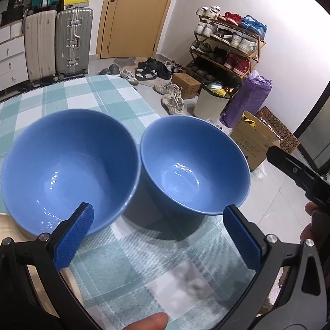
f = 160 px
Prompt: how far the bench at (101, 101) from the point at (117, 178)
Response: 0.301 m.

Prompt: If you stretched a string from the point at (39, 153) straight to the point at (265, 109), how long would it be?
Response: 1.914 m.

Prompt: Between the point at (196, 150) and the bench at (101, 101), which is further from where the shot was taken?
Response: The bench at (101, 101).

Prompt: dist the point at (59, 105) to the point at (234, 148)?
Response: 0.469 m.

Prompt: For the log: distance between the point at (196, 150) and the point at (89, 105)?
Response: 0.322 m.

